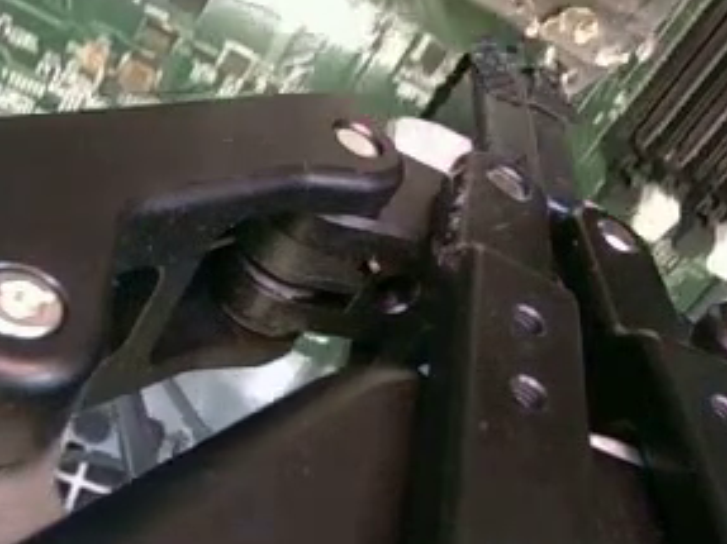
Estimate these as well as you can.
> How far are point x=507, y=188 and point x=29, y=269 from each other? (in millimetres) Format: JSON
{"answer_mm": 66}
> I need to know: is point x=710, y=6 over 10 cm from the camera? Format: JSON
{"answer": true}
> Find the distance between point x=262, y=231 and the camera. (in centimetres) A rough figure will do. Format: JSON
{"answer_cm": 11}
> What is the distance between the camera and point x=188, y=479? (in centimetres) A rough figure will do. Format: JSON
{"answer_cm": 7}
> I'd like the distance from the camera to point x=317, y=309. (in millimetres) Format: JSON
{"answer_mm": 112}
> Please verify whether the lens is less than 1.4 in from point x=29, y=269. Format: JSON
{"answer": false}
